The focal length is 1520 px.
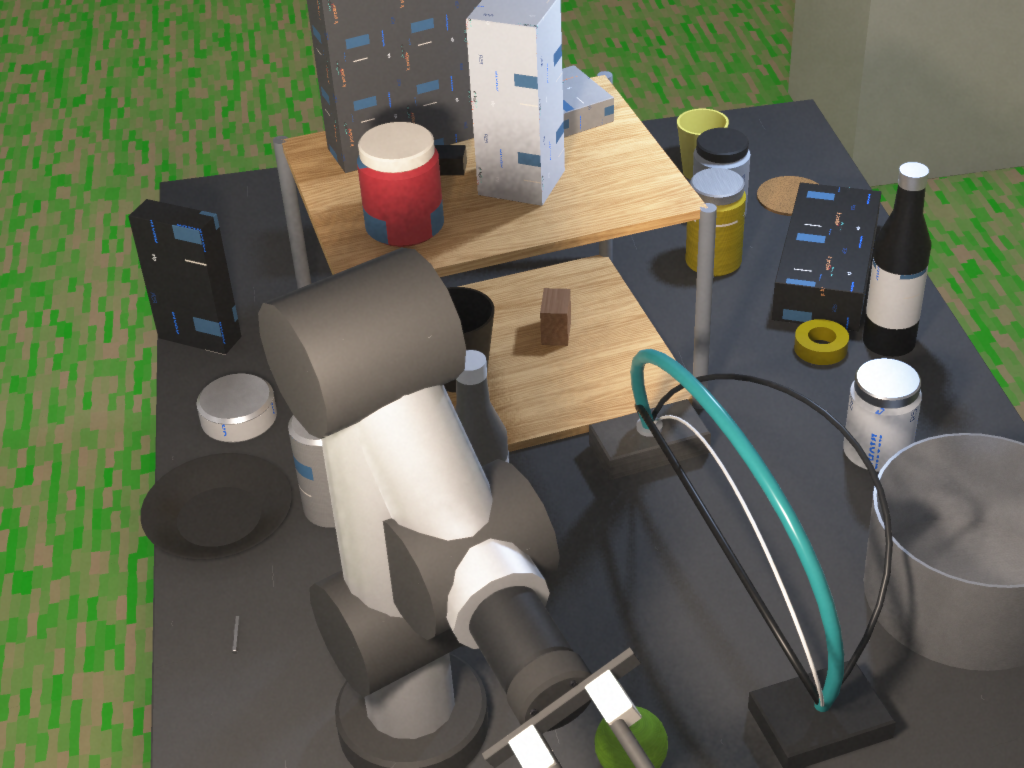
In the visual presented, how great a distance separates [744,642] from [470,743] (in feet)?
0.935

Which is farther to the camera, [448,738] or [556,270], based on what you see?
[556,270]

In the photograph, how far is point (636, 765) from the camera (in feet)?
3.338

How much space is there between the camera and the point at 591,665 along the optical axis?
1.414 metres

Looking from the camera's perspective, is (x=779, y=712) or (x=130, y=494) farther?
(x=130, y=494)

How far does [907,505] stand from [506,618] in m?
0.572

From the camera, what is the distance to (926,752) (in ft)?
4.343

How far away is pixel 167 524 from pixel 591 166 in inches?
22.68

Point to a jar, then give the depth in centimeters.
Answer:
(882, 410), 153.7 centimeters

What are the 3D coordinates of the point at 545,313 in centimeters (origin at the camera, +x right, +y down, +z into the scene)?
(3.8, -8.0, 173.4)

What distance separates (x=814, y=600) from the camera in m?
1.462

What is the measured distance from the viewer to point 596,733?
51.42 inches

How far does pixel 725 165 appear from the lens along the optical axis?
1.886 m

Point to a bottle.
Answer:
(899, 269)

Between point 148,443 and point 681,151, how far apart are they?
4.737ft

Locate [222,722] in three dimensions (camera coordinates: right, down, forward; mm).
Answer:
(-263, 308, 1382)

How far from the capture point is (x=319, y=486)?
1524 millimetres

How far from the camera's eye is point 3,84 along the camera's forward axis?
4193 millimetres

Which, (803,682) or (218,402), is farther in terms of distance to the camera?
(218,402)
